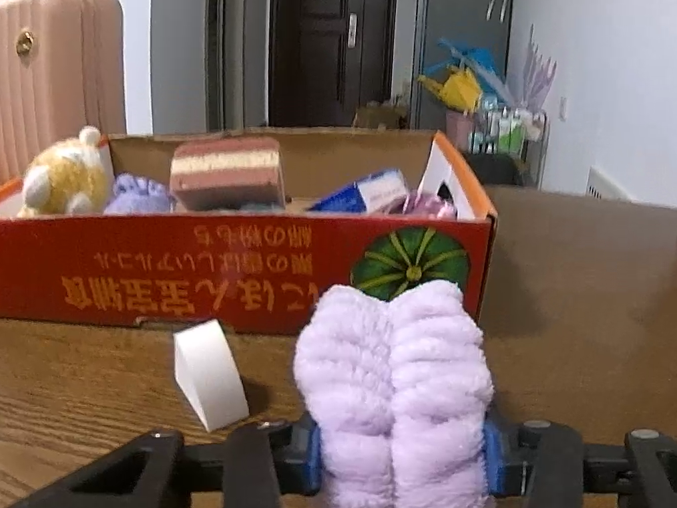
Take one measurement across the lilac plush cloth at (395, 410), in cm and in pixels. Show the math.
Physical size ~ 4.2 cm
Opposite edges: (312, 415), (487, 406)
Size in the image = sqrt((487 - 312)**2 + (415 - 406)**2) = 175 px
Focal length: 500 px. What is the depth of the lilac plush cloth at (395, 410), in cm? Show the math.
Depth = focal length * physical size / size in the image = 500 * 4.2 / 175 = 12.0 cm
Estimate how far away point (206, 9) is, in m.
2.85
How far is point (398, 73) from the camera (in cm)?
438.8
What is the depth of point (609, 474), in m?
0.09
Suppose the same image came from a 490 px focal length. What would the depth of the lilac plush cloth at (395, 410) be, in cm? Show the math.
Depth = focal length * physical size / size in the image = 490 * 4.2 / 175 = 11.8 cm
